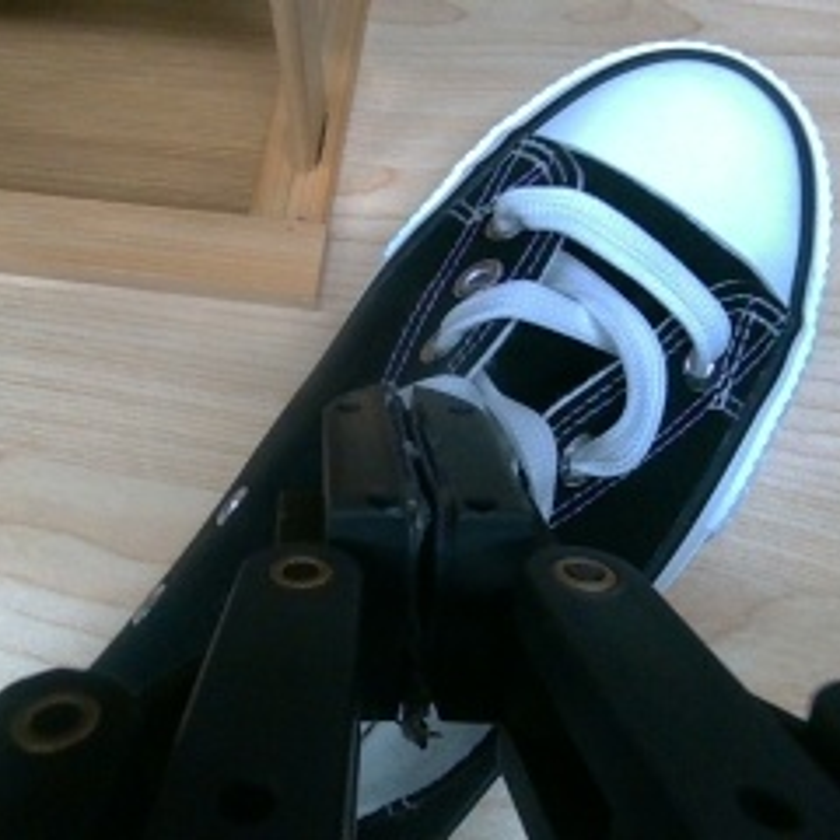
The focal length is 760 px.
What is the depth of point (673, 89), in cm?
15.8
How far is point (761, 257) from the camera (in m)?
0.152
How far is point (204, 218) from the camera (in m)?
0.199
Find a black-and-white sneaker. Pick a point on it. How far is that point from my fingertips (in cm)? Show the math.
Where the fingertips would meet: at (381, 463), depth ~ 11.2 cm
Black-and-white sneaker: at (593, 295), depth ~ 13.5 cm
Forward = object depth - fingertip depth = 13.5 - 11.2 = 2.3 cm
Right of the fingertips ~ 3.9 cm
Down from the fingertips ~ -2.8 cm
Total distance = sqrt(forward**2 + right**2 + down**2) = sqrt(2.3**2 + 3.9**2 + (-2.8)**2) = 5.3 cm
